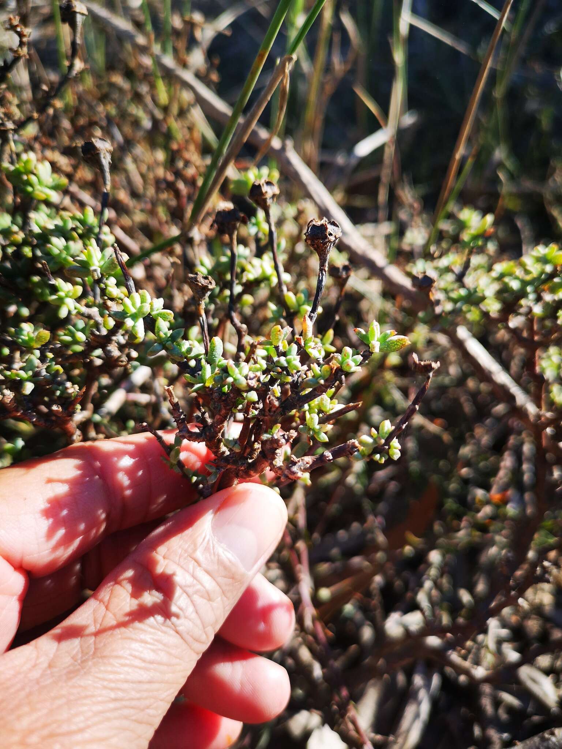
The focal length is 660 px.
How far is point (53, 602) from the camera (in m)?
0.191
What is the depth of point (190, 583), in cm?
15.8
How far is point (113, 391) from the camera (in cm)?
18.0
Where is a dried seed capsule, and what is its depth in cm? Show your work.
Pixel: (323, 248)
Endpoints: (313, 321), (324, 216)
Size in pixels = sqrt((324 - 313)^2 + (321 - 216)^2) = 106 px
True size: about 2.2 cm
Depth = focal length * true size / size in pixels = 660 * 2.2 / 106 = 13.7 cm
